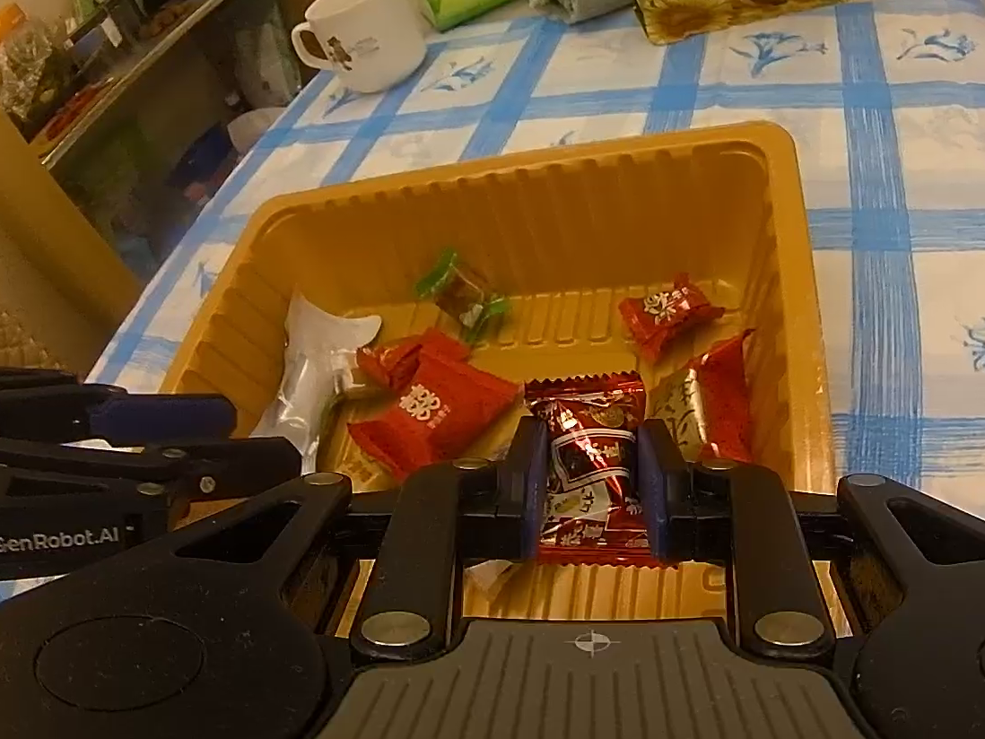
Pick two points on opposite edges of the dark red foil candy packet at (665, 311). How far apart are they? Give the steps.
True span ≈ 3.5 cm
Edges: (630, 335), (701, 289)
Span in the image = √((701 − 630)² + (335 − 289)²) = 85 px
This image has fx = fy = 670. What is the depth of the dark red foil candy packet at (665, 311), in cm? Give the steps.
Depth = focal length × true span / span in the image = 670 × 3.5 / 85 = 27.6 cm
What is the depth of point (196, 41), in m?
1.199
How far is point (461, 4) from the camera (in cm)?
55.8
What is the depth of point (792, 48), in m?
0.415
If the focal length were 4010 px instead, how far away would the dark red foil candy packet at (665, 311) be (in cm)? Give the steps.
Depth = focal length × true span / span in the image = 4010 × 3.5 / 85 = 165.1 cm
